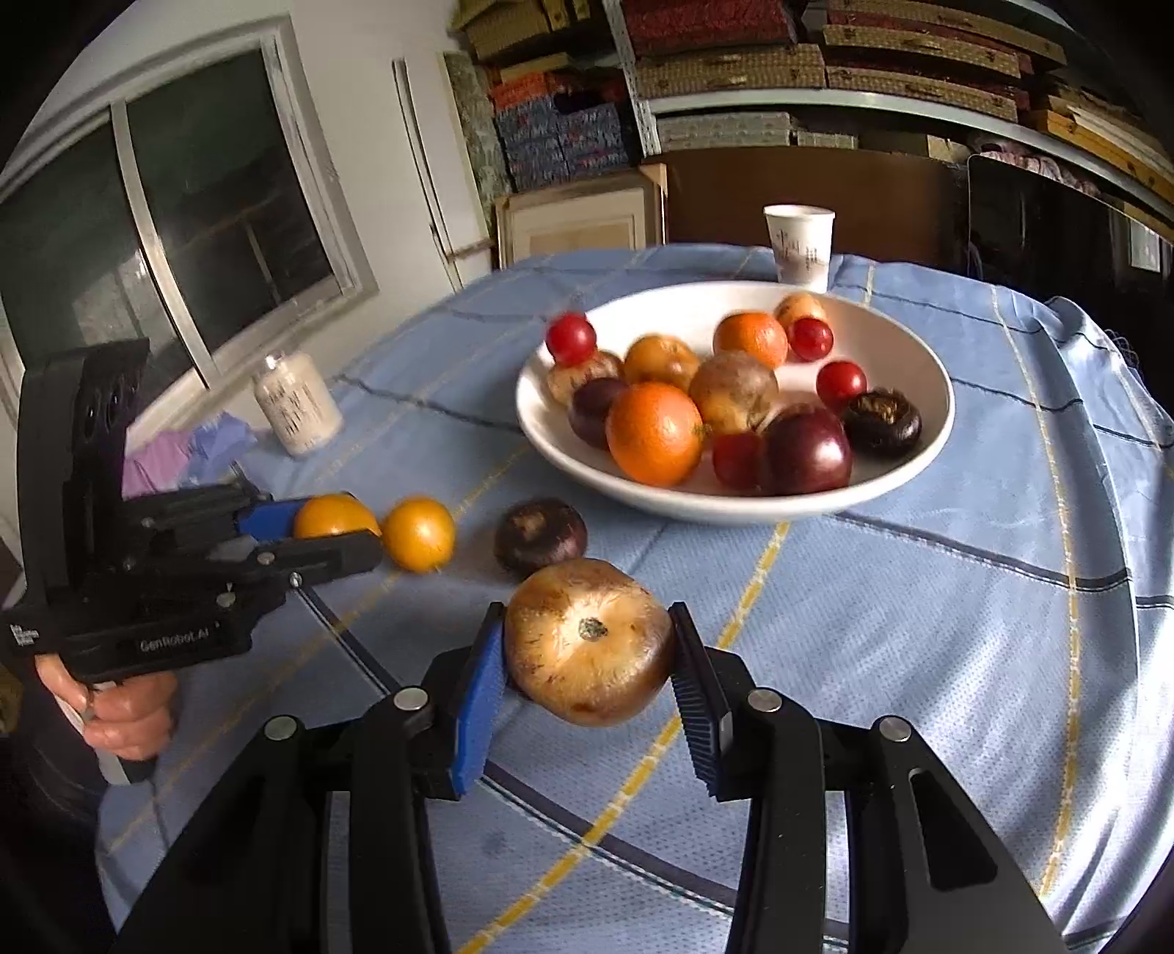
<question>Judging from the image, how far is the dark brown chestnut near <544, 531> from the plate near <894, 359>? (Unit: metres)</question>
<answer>0.238</answer>
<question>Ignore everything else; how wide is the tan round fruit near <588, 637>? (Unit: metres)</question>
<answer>0.044</answer>
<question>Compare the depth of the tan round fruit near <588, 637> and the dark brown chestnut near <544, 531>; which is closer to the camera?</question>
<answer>tan round fruit</answer>
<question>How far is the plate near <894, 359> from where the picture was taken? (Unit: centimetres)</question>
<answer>22.8</answer>
